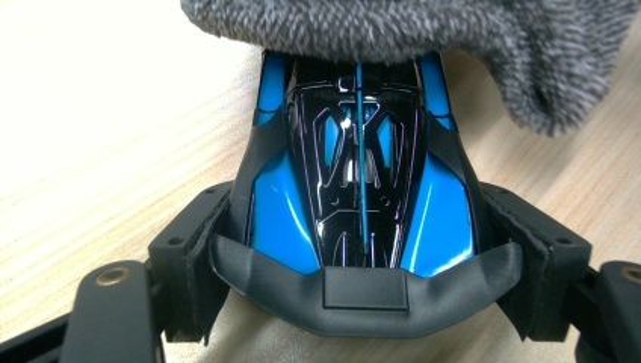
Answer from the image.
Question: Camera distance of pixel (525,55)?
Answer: Close to 9.3 centimeters.

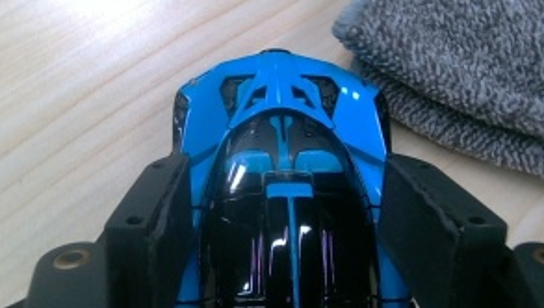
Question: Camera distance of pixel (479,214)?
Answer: Close to 7.0 centimeters.

